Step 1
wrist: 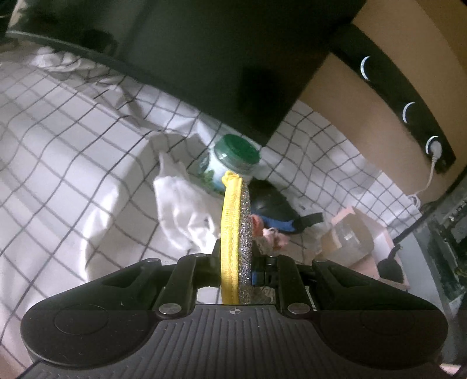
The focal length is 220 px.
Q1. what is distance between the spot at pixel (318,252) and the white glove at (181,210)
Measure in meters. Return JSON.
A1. {"result_m": 0.238}

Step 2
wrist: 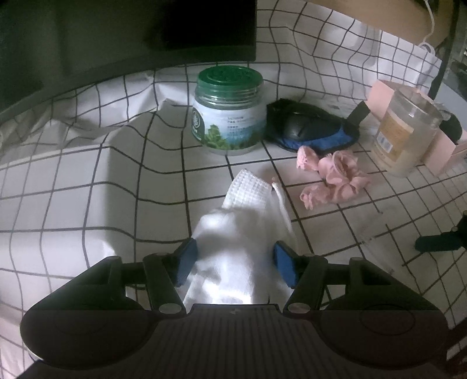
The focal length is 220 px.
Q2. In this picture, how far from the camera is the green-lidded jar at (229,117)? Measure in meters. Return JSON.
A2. {"result_m": 0.192}

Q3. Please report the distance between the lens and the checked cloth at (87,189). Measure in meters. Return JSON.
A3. {"result_m": 0.147}

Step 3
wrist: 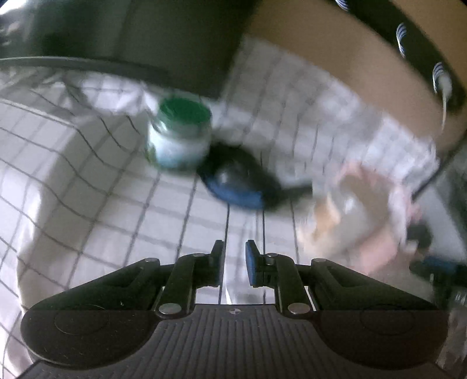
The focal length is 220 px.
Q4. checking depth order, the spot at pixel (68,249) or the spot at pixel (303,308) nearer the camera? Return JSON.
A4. {"result": "spot at pixel (303,308)"}

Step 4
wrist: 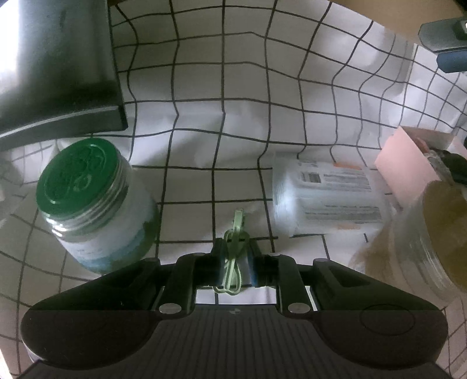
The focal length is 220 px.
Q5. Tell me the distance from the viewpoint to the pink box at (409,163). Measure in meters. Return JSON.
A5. {"result_m": 0.179}

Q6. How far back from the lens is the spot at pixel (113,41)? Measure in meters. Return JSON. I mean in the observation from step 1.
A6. {"result_m": 0.258}

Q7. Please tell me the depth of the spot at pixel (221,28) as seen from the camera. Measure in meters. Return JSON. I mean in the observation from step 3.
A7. {"result_m": 0.179}

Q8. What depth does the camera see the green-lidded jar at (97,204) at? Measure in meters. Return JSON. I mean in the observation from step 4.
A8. {"result_m": 0.101}

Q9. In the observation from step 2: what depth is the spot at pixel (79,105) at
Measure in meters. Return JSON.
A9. {"result_m": 0.255}

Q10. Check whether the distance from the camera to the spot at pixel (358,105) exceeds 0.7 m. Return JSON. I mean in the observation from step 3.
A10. {"result": false}

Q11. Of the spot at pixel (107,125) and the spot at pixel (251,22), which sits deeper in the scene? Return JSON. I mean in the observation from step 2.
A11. {"result": "spot at pixel (107,125)"}

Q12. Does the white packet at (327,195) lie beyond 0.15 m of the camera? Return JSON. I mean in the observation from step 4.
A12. {"result": true}

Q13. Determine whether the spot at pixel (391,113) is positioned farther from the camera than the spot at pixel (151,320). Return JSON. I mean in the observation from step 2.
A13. {"result": true}

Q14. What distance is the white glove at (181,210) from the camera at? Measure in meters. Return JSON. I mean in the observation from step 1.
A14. {"result_m": 0.252}

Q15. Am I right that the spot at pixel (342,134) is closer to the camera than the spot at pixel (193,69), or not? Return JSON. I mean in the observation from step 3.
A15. {"result": false}

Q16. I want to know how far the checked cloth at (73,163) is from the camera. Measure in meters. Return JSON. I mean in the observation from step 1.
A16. {"result_m": 0.200}

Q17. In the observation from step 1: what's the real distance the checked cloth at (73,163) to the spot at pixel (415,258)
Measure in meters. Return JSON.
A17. {"result_m": 0.754}

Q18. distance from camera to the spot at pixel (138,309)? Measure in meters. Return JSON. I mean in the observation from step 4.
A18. {"result_m": 0.058}

